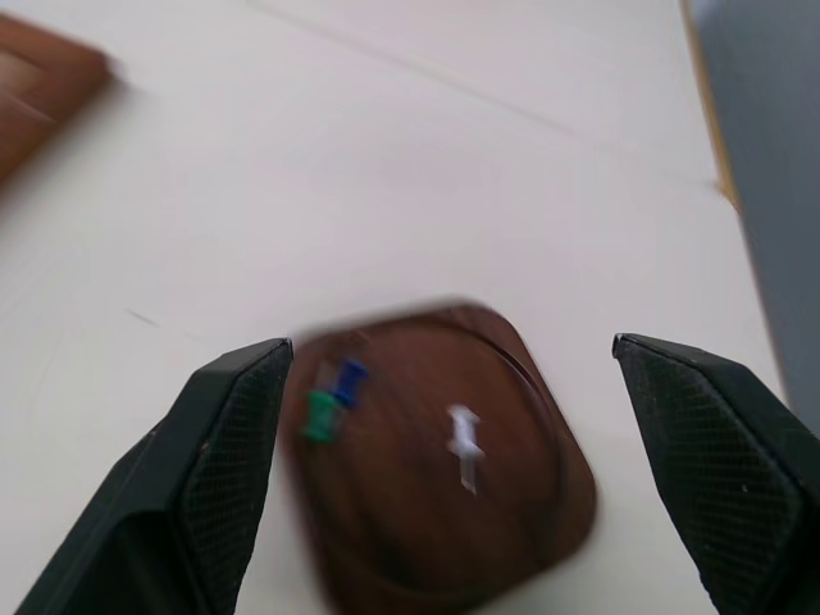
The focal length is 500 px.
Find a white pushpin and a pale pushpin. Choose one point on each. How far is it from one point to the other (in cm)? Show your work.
White pushpin: pixel (463, 445), depth ≈ 15.5 cm
Pale pushpin: pixel (323, 413), depth ≈ 14.9 cm
Offset across the image ≈ 4.4 cm
Depth offset = 15.5 − 14.9 = 0.6 cm
Straight-line distance = √(offset across the image² + depth offset²) = √(4.4² + 0.6²) = 4.4 cm
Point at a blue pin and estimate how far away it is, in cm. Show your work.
Position in the image: (354, 372)
Edges: (340, 401), (358, 363)
Size in the image = √((358 − 340)² + (401 − 363)²) = 42 px
True size ≈ 1.3 cm
Depth = focal length × true size ÷ size in the image = 500 × 1.3 ÷ 42 = 15.5 cm
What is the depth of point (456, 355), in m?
0.171
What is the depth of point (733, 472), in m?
0.066
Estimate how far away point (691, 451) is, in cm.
7.6
